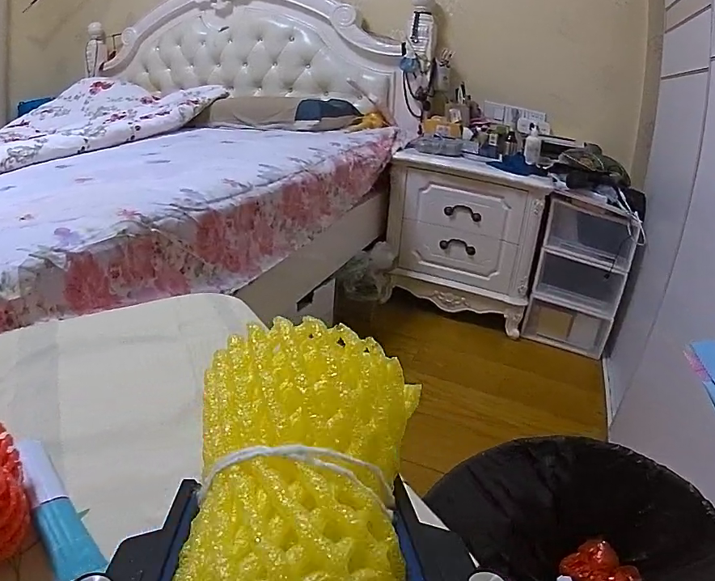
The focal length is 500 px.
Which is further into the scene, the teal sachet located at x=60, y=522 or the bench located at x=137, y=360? the bench
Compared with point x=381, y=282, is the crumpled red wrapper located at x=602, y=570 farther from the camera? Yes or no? no
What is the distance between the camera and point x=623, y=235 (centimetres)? 148.2 centimetres
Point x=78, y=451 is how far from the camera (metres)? 0.215 metres
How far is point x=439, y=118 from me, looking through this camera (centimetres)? 181.9 centimetres
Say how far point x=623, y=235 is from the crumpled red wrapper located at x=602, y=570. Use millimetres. 1412 millimetres
